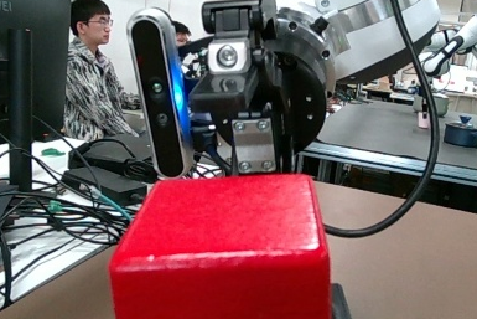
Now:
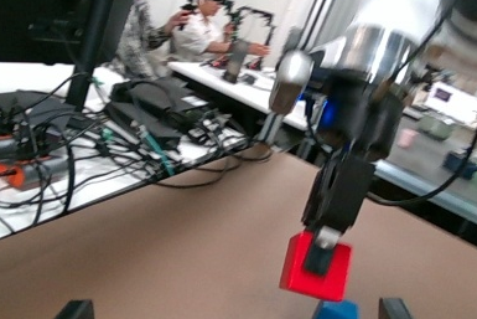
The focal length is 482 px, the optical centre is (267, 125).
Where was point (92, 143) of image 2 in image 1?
[45, 219]
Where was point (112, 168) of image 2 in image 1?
[67, 239]
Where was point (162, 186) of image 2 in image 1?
hidden
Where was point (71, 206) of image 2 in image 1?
[14, 295]
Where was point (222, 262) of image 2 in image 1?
hidden
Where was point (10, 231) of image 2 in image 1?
out of view
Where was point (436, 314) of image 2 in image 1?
[452, 304]
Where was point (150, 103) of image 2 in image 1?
[110, 160]
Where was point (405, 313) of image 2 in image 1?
on the gripper
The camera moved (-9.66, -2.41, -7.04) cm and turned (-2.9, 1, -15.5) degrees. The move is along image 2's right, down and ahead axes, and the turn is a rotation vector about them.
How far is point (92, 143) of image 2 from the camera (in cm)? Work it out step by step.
In image 1: (45, 219)
Lens distortion: small
With the camera's turn undone = (45, 219) rotated by (2.9, -1, 15.5) degrees = (22, 131)
Parallax in x = 22 − 92 = -70 px
Pixels from centre = 22 − 267 = -245 px
Depth = (focal length × move right − pixels from centre × move ahead) ÷ parallax = (482 × (-9.66) − (-245) × (-7.04)) ÷ (-70) = (-4656.12 − 1724.8) ÷ (-70) = -6380.92 ÷ (-70) = 91.2 cm
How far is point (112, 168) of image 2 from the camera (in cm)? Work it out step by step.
In image 1: (67, 239)
Lens distortion: small
With the camera's turn undone = (67, 239) rotated by (2.9, -1, 15.5) degrees = (39, 156)
Parallax in x = 39 − 112 = -73 px
Pixels from centre = 39 − 267 = -228 px
Depth = (focal length × move right − pixels from centre × move ahead) ÷ parallax = (482 × (-9.66) − (-228) × (-7.04)) ÷ (-73) = (-4656.12 − 1605.12) ÷ (-73) = -6261.24 ÷ (-73) = 85.8 cm
